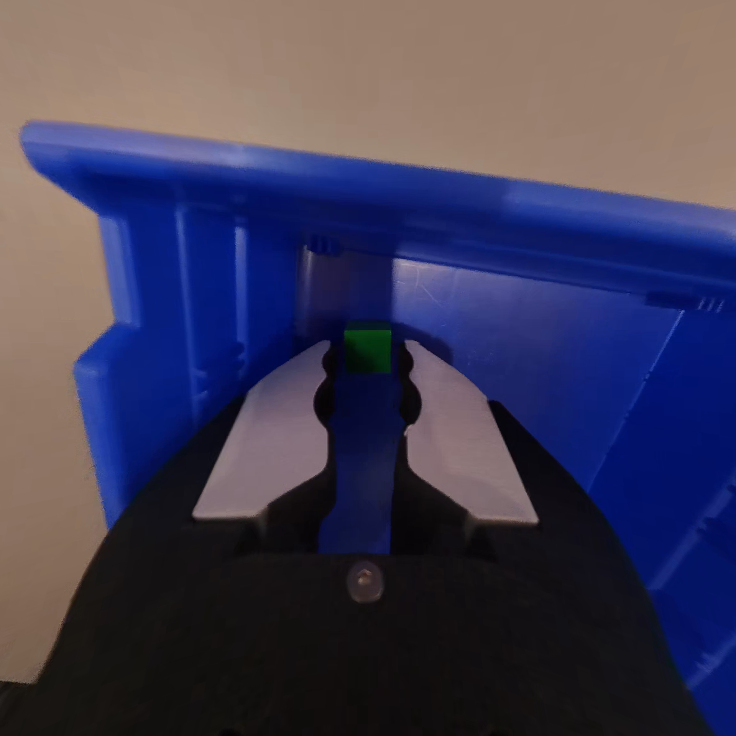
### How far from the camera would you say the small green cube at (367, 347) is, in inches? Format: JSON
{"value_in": 5.3}

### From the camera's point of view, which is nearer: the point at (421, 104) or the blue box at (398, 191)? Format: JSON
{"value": "blue box at (398, 191)"}

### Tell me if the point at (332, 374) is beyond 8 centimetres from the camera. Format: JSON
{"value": true}

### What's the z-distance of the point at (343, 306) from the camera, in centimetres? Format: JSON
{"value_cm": 14.9}

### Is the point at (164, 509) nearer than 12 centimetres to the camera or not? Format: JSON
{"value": true}

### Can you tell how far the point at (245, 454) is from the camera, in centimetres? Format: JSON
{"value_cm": 7.5}

